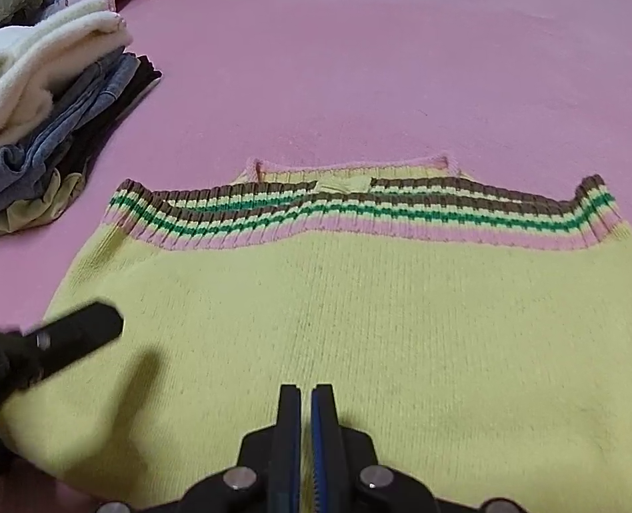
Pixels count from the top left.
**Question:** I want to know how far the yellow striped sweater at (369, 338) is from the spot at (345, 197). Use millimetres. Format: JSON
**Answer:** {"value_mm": 88}

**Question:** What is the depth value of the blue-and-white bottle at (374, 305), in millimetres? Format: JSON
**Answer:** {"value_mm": null}

